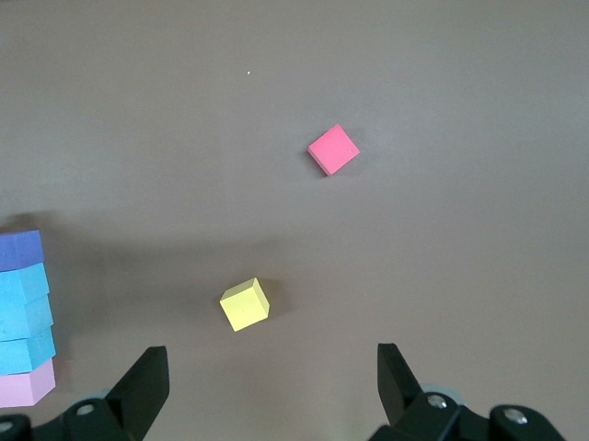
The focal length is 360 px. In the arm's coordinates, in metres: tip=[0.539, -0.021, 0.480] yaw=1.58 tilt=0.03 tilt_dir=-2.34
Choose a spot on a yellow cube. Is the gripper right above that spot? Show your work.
Yellow cube: pixel (244, 302)
Spot straight below the gripper: (294, 230)
Error right in the picture: about -0.085 m
Error up in the picture: about -0.114 m
Picture right, in the arm's axes = (cos(yaw), sin(yaw)) = (cos(1.58), sin(1.58)) = (-0.009, 1.000)
Picture up, in the arm's axes = (-sin(yaw), cos(yaw)) = (-1.000, -0.009)
Move = error right * picture right + error up * picture up = -0.085 * (-0.009, 1.000) + (-0.114) * (-1.000, -0.009) = (0.115, -0.084) m
New position = tip + move = (0.539, -0.021) + (0.115, -0.084) = (0.654, -0.105) m
Distance to move = sqrt(0.115^2 + (-0.084)^2) = 0.142 m
Lined up (within 0.02 m)? 0.142 >= 0.02, so no
